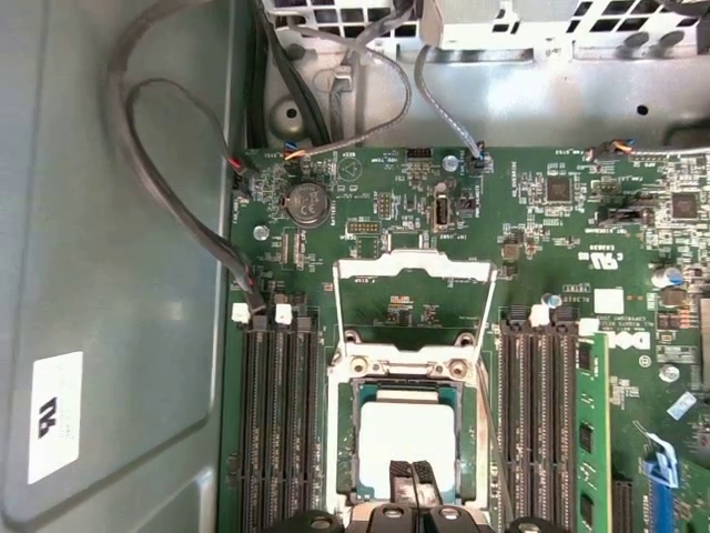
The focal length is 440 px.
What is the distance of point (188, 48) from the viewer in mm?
180

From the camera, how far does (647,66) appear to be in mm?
229

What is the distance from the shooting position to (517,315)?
0.196m

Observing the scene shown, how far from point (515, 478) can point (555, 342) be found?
65 mm

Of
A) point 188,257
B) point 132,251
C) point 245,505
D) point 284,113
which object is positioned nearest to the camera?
point 132,251

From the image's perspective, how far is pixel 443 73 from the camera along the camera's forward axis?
0.781 ft

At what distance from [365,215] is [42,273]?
0.466 feet

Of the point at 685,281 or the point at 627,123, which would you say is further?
the point at 627,123

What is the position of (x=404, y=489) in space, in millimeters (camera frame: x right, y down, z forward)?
(14, 64, 130)

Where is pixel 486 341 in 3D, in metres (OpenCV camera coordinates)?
(0.062, 0.033, 0.210)

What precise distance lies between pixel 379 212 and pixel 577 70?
0.131m

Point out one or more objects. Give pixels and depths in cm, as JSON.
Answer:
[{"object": "motherboard", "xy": [531, 222], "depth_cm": 21.3}, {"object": "coin battery", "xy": [305, 200], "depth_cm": 21.6}, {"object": "cpu cover", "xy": [411, 264], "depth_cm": 16.4}]

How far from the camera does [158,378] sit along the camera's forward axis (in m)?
0.163

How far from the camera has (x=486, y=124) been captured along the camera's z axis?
234 millimetres

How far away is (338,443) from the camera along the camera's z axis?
0.691ft

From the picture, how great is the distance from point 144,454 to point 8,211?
0.097 metres

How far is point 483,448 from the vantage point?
8.07 inches

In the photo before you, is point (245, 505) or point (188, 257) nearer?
point (188, 257)
